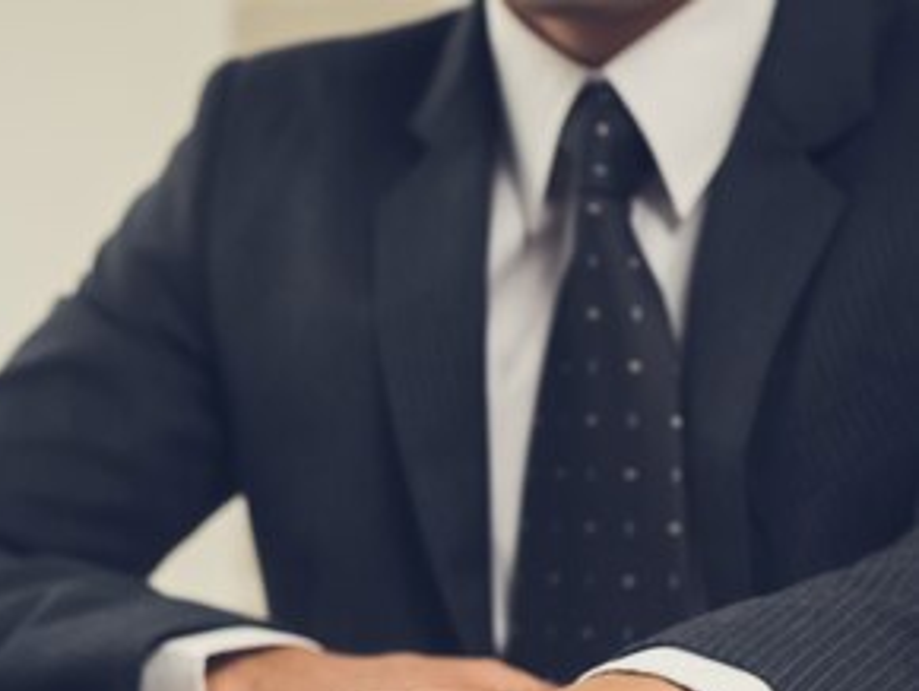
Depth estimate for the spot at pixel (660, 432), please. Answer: roughly 2.3 meters
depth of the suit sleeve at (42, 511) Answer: roughly 2.5 meters
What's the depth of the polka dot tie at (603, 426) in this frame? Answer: roughly 2.3 meters
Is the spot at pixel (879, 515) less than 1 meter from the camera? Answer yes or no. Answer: no
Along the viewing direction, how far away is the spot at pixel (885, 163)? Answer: roughly 2.3 meters
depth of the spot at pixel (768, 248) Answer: roughly 2.3 meters
